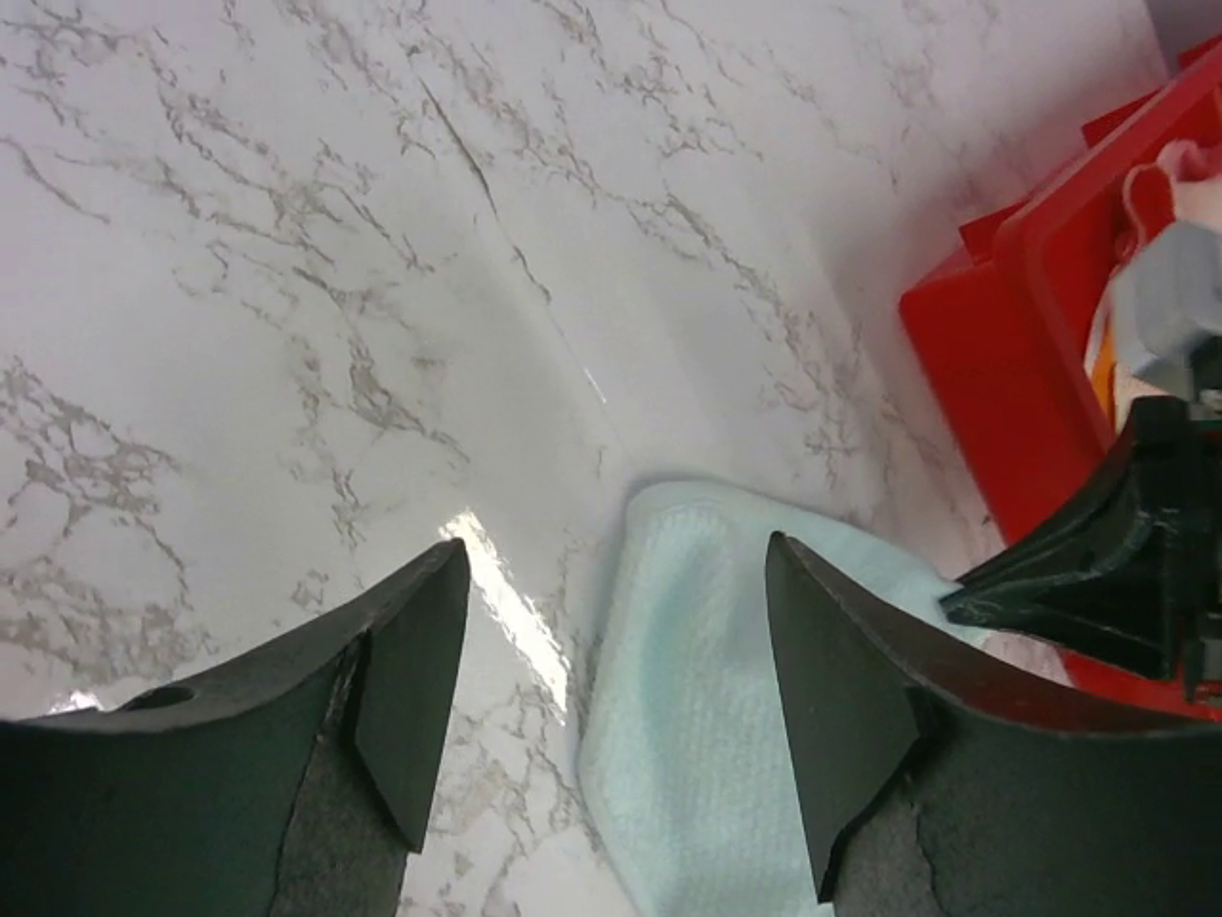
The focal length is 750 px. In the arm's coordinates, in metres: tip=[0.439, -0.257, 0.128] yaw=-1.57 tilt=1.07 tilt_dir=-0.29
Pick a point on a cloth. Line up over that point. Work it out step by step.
Cloth: pixel (684, 772)
Going straight down, the gripper lands at: (458, 555)
Error right in the picture ≈ 0.091 m
Error up in the picture ≈ -0.084 m
Picture right, in the arm's axes = (cos(yaw), sin(yaw)) = (cos(-1.57), sin(-1.57)) = (0.001, -1.000)
Picture up, in the arm's axes = (-sin(yaw), cos(yaw)) = (1.000, 0.001)
Move = error right × picture right + error up × picture up = 0.091 × (0.001, -1.000) + (-0.084) × (1.000, 0.001) = (-0.084, -0.091) m
Target = tip + move = (0.439, -0.257) + (-0.084, -0.091) = (0.355, -0.348) m
Distance to move = √((-0.084)² + (-0.091)²) = 0.124 m
Lined up to begin with (within 0.02 m)? 0.124 ≥ 0.02, so no
